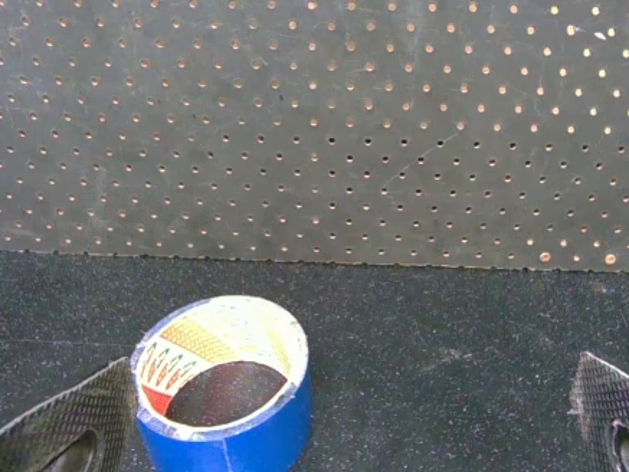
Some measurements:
If the tape roll at (220, 357) swapped spots with whatever lies at the centre of the frame, would the centre item head left or right?
left
Would cropping away the left half of the photo leave the part of the pegboard at (511, 111) in it?
yes
